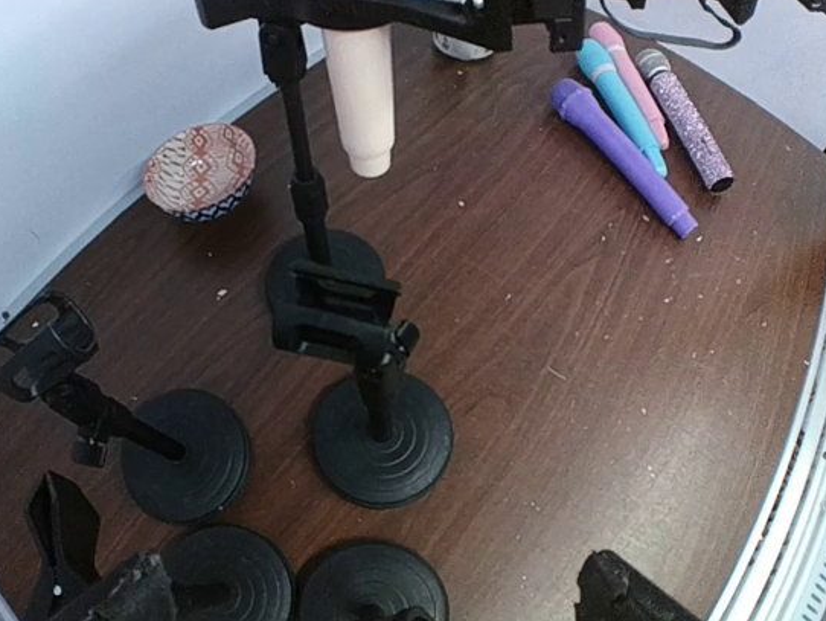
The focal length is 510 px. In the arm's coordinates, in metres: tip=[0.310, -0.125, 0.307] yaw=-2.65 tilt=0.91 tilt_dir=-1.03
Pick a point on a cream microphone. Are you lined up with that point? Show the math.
Cream microphone: at (358, 54)
Where the gripper would land, going straight down: (396, 576)
Gap right in the picture ≈ -0.010 m
Gap up in the picture ≈ 0.215 m
Picture right, in the arm's axes = (cos(yaw), sin(yaw)) = (cos(-2.65), sin(-2.65)) = (-0.882, -0.472)
Picture up, in the arm's axes = (-sin(yaw), cos(yaw)) = (0.472, -0.882)
Move = gap right * picture right + gap up * picture up = -0.010 * (-0.882, -0.472) + 0.215 * (0.472, -0.882) = (0.110, -0.185) m
New position = tip + move = (0.310, -0.125) + (0.110, -0.185) = (0.420, -0.310) m
Length of the move = sqrt(0.110^2 + (-0.185)^2) = 0.215 m
Lined up (within 0.02 m)? 0.215 >= 0.02, so no
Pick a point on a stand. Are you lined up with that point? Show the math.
Stand: at (185, 458)
Where the gripper would land, going straight down: (396, 576)
Gap right in the picture ≈ -0.166 m
Gap up in the picture ≈ 0.083 m
Picture right, in the arm's axes = (cos(yaw), sin(yaw)) = (cos(-2.65), sin(-2.65)) = (-0.882, -0.472)
Picture up, in the arm's axes = (-sin(yaw), cos(yaw)) = (0.472, -0.882)
Move = gap right * picture right + gap up * picture up = -0.166 * (-0.882, -0.472) + 0.083 * (0.472, -0.882) = (0.186, 0.005) m
New position = tip + move = (0.310, -0.125) + (0.186, 0.005) = (0.496, -0.120) m
Length of the move = sqrt(0.186^2 + 0.005^2) = 0.186 m
Lined up (within 0.02 m)? 0.186 >= 0.02, so no
